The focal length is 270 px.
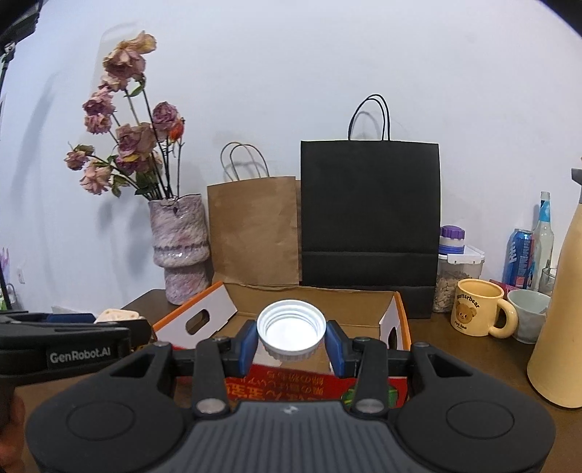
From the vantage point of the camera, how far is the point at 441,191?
0.514 m

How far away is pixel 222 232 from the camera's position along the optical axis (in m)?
0.575

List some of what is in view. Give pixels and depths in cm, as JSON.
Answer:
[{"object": "white screw lid", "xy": [291, 329], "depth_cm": 14.5}, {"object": "yellow mug", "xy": [476, 313], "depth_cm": 37.4}]

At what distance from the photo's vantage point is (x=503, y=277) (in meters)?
0.528

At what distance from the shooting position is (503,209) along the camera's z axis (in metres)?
0.490

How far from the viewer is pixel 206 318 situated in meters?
0.451

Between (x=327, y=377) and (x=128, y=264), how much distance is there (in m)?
0.721

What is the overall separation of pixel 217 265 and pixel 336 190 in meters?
0.314

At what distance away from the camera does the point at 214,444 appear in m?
0.042

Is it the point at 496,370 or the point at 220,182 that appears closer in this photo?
the point at 496,370

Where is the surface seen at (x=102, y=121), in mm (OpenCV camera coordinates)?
(-424, -317, 432)

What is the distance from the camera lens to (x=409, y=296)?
1.537 feet

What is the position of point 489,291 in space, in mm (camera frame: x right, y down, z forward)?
(377, 54, 414)

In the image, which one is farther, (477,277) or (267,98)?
(267,98)

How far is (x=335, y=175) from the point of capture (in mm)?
448

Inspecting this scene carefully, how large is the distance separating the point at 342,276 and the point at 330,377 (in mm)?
264

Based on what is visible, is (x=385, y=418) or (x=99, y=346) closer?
(x=385, y=418)

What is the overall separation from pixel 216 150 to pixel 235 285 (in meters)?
0.321
